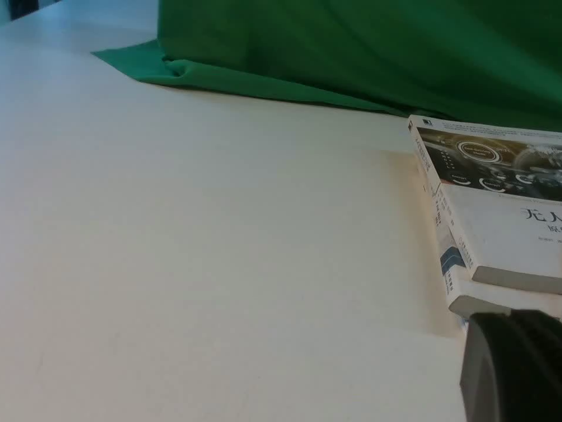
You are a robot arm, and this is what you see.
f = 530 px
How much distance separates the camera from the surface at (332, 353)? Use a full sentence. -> In this image, the depth of the surface at (332, 353) is roughly 28.9 centimeters.
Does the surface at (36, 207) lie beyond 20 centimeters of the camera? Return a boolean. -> true
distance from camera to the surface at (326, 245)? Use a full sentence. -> Measured from the camera, the surface at (326, 245) is 37.6 centimeters away.
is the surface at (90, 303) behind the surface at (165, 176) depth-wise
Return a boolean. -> false
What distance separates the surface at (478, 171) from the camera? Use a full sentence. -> The depth of the surface at (478, 171) is 41.5 centimeters.
